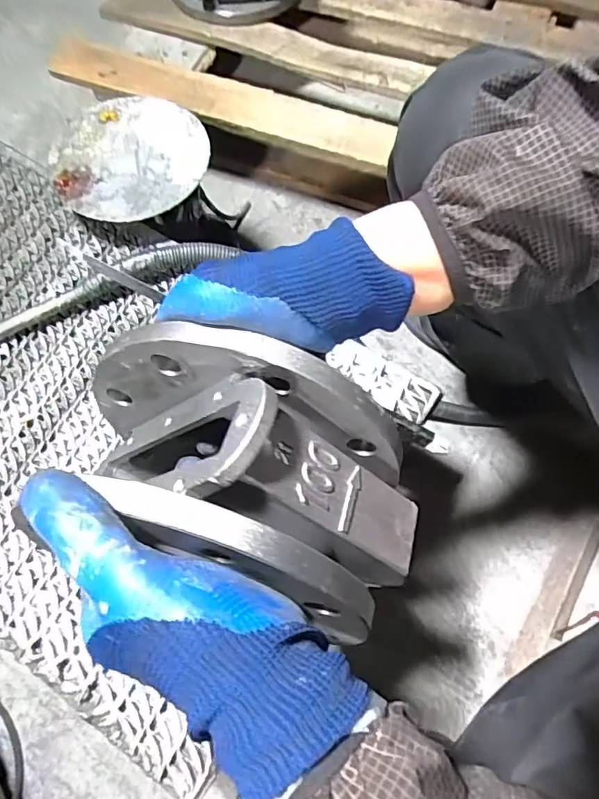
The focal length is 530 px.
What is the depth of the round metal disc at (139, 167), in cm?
55.6
